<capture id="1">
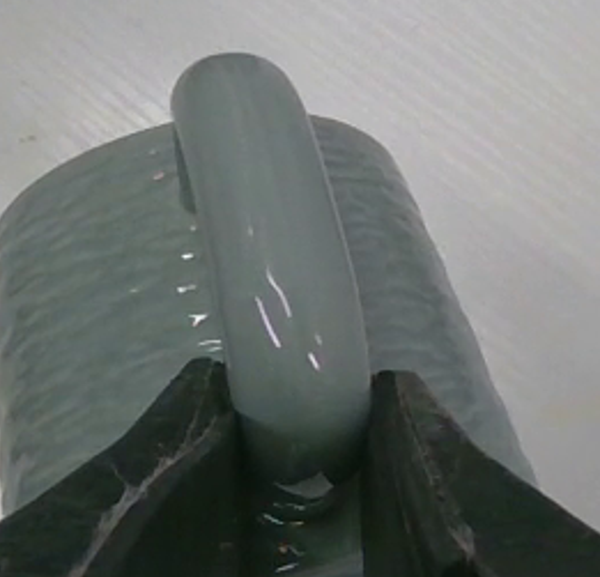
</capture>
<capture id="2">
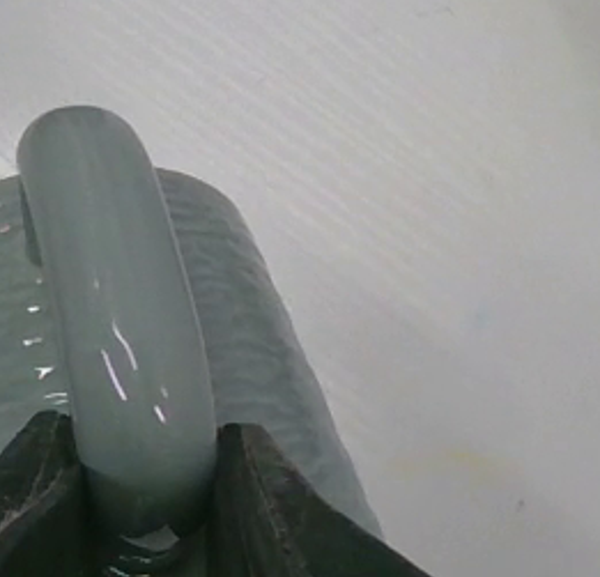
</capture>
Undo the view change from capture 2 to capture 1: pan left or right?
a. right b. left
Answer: a
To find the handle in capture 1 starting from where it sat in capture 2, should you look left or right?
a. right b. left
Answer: a
